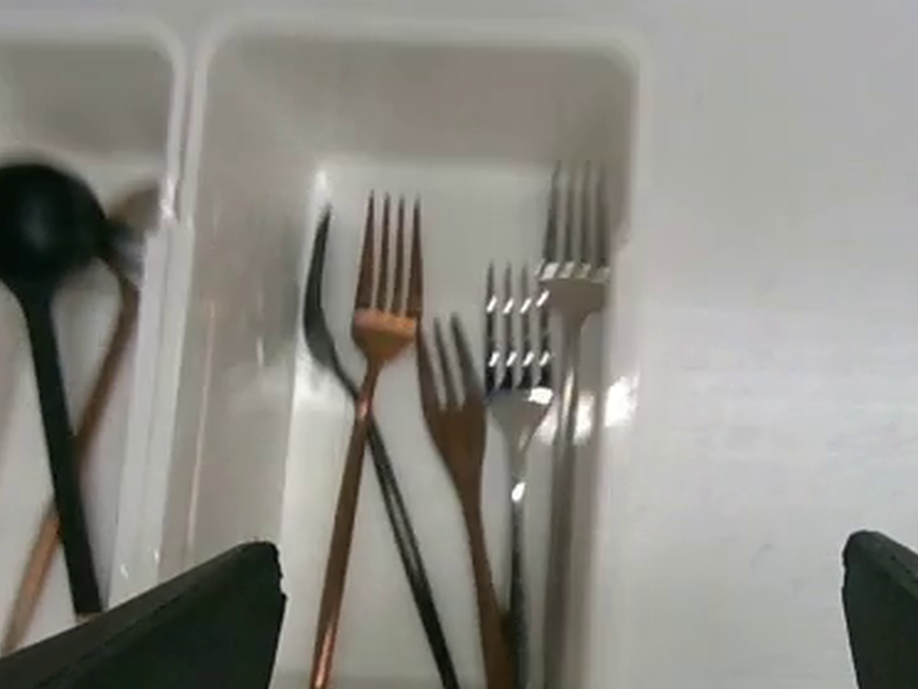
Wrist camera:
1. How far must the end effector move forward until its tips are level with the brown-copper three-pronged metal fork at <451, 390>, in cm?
Approx. 17.5 centimetres.
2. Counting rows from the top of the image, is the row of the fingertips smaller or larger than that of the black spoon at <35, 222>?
Larger.
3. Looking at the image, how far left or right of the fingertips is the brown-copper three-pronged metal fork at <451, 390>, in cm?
Left: 5.0 centimetres.
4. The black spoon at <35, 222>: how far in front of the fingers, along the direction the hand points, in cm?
Approx. 20.2 centimetres.
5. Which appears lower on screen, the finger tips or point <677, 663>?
Point <677, 663>.
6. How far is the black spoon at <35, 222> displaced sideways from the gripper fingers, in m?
Left: 0.197 metres.
